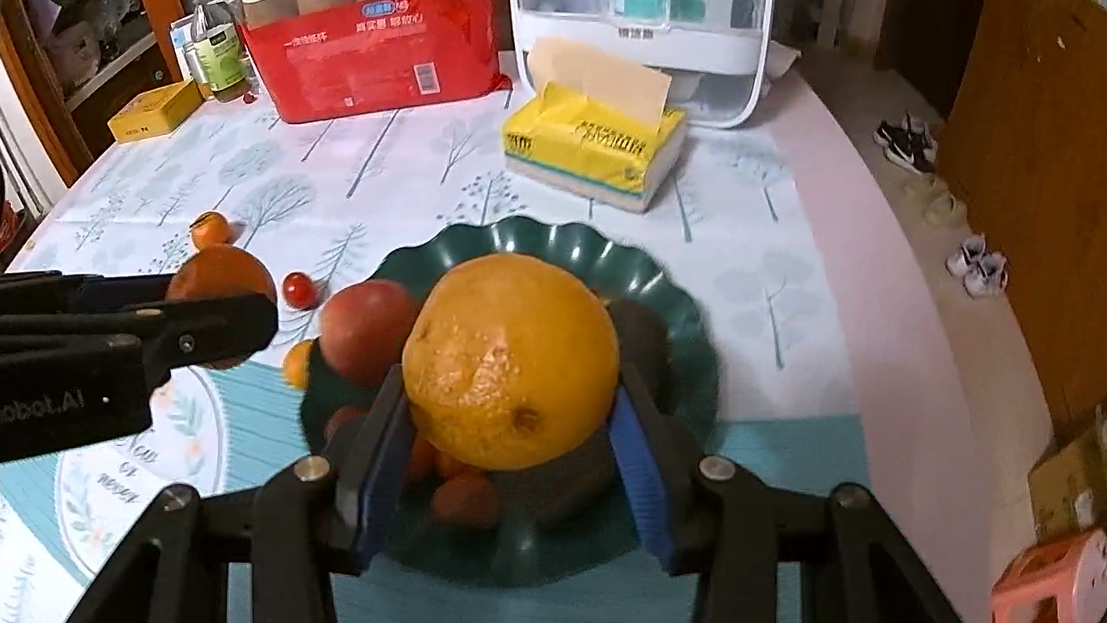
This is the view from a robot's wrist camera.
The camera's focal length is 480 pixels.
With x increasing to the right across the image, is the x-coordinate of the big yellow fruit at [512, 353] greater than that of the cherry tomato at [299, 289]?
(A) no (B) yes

B

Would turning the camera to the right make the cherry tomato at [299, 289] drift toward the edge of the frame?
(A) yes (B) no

A

